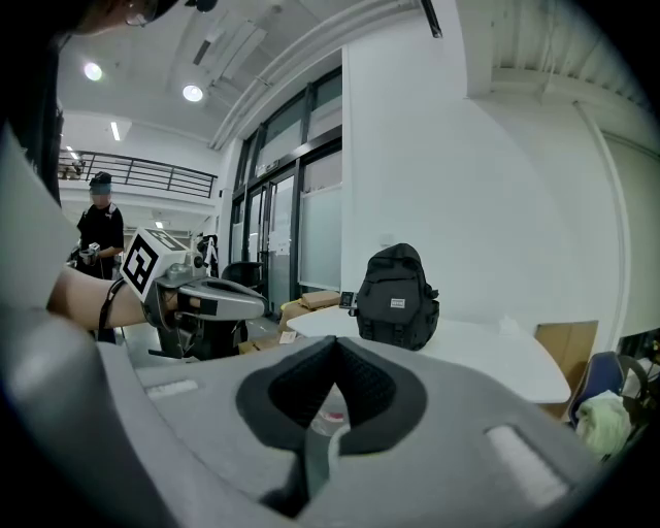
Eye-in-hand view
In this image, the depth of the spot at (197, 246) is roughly 316cm.
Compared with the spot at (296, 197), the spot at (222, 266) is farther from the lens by 139cm.
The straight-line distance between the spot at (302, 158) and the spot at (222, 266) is 319cm.
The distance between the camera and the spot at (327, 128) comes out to 193cm.
